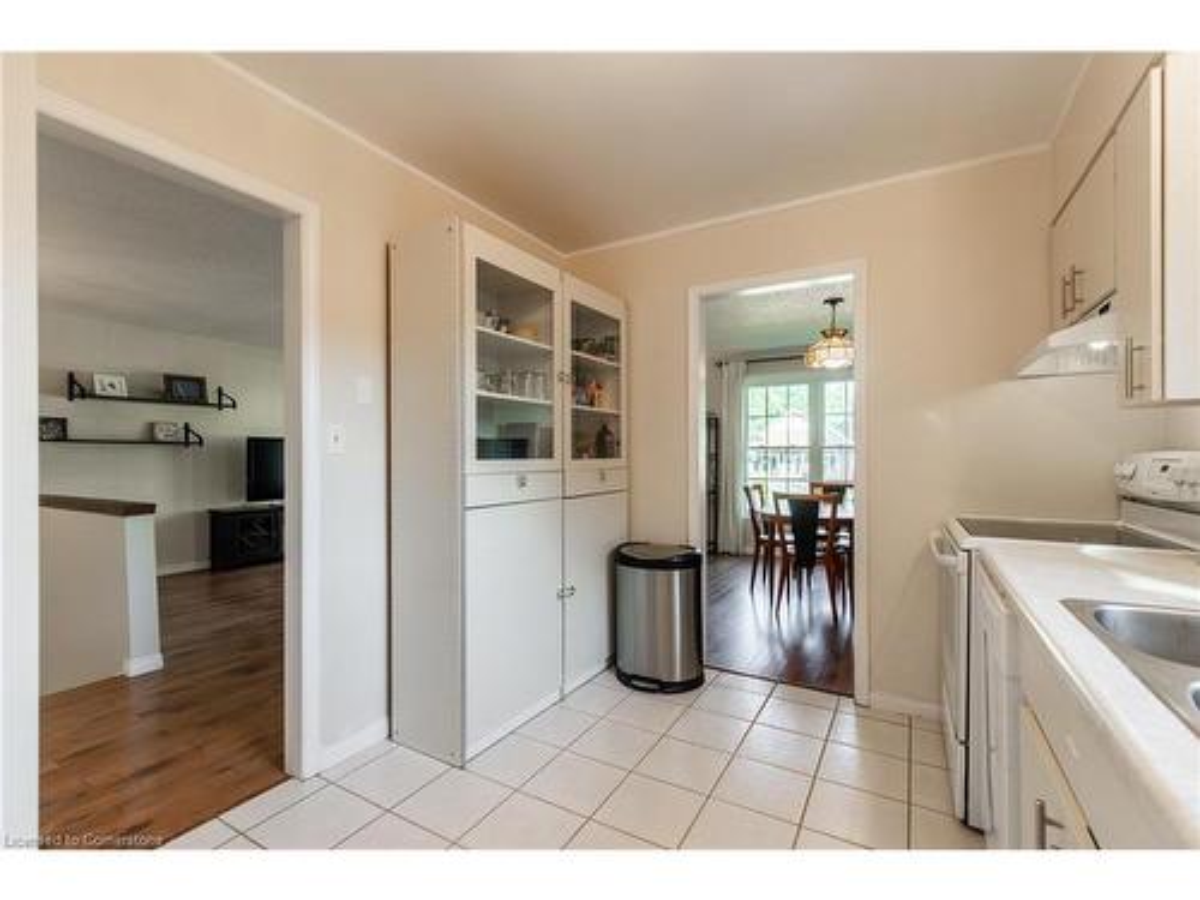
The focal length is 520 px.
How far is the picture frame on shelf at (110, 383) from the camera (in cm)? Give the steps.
Opposite edges: (92, 384), (128, 386)
Physical size ≈ 31.9 cm
Size in pixels = √((128 − 92)² + (386 − 384)²) = 36 px
Depth = focal length × physical size ÷ size in pixels = 520 × 31.9 ÷ 36 = 460.8 cm
